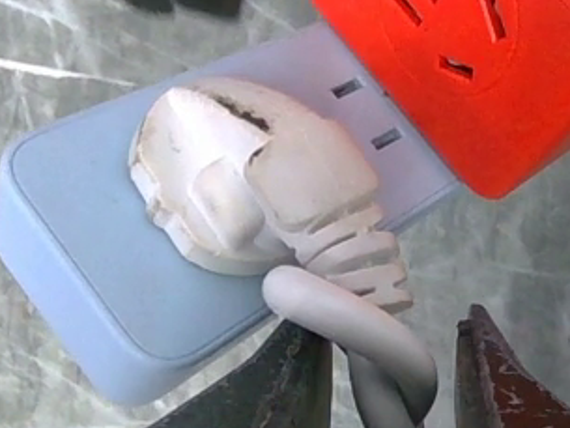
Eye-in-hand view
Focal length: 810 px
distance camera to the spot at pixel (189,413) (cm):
9.6
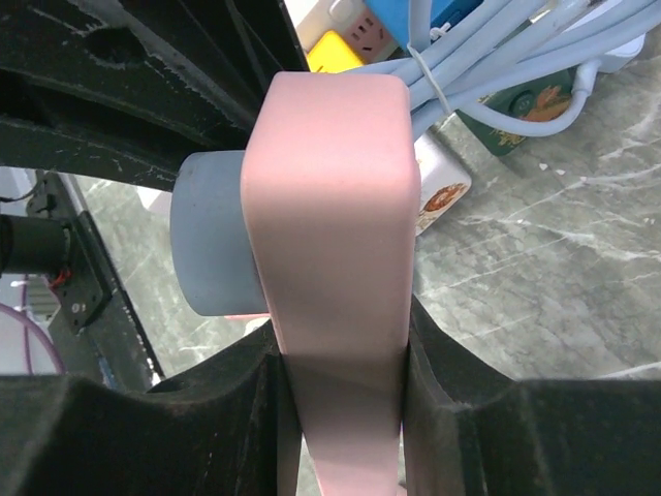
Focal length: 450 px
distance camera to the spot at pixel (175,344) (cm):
43.3
